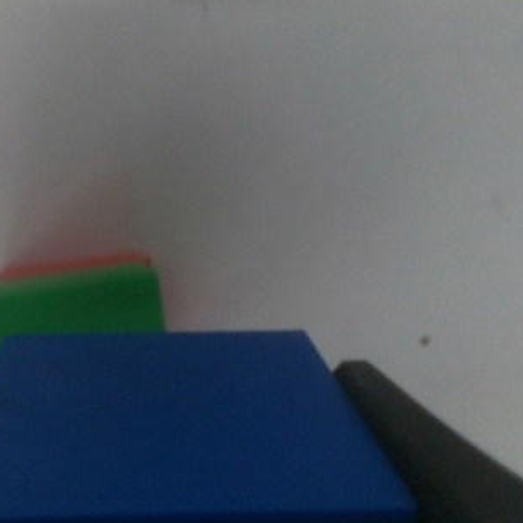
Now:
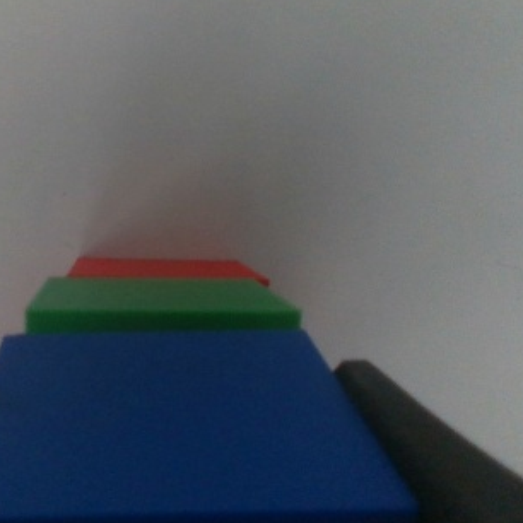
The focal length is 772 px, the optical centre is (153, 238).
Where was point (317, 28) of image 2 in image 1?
[171, 52]
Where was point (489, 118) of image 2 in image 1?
[322, 106]
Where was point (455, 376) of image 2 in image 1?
[328, 320]
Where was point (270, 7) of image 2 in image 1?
[130, 40]
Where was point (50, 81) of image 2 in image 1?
out of view
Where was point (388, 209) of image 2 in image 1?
[252, 191]
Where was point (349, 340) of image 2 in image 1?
[237, 304]
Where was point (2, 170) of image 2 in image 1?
out of view
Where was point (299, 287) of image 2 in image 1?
[190, 266]
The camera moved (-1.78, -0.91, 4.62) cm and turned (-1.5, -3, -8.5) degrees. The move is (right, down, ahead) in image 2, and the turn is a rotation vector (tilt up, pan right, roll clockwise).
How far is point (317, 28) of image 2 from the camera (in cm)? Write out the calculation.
Same point in image 1: (171, 52)
Lens distortion: small
Without the rotation = (171, 52) rotated by (1.5, 3, 8.5) degrees = (241, 38)
Disparity in x = 241 - 317 = -76 px
Pixels from centre = 241 - 153 = 88 px
Depth = (focal length * move right - pixels from centre * move ahead) / disparity = (772 * (-1.78) - 88 * 4.62) / (-76) = (-1374.16 - 406.56) / (-76) = -1780.72 / (-76) = 23.4 cm
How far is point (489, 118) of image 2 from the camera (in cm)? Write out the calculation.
Same point in image 1: (322, 106)
Lens distortion: small
Without the rotation = (322, 106) rotated by (1.5, 3, 8.5) degrees = (385, 113)
Disparity in x = 385 - 489 = -104 px
Pixels from centre = 385 - 153 = 232 px
Depth = (focal length * move right - pixels from centre * move ahead) / disparity = (772 * (-1.78) - 232 * 4.62) / (-104) = (-1374.16 - 1071.84) / (-104) = -2446 / (-104) = 23.5 cm
